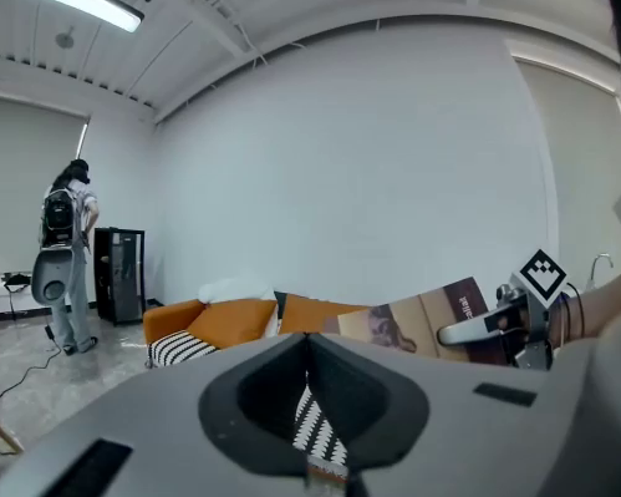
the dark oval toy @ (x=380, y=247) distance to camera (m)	no dark oval toy visible
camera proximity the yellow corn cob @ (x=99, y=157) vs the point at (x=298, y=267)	not found
